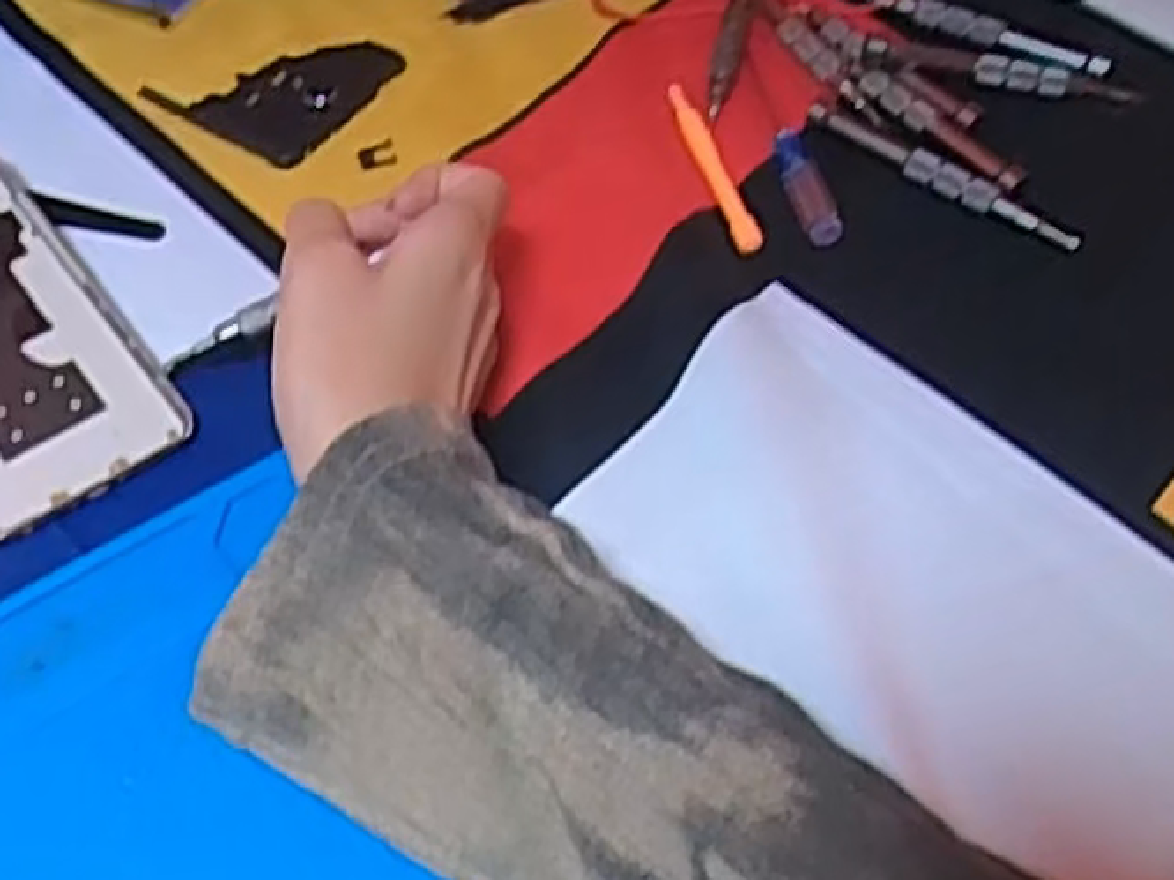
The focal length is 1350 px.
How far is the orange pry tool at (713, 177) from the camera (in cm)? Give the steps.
Edges: (673, 83), (754, 253)
Physical size parallel to the image plane ≈ 6.5 cm
Apparent size = √((754 − 673)² + (253 − 83)²) = 188 px
Distance from the camera = focal length × physical size ÷ apparent size = 1350 × 6.5 ÷ 188 = 46.7 cm
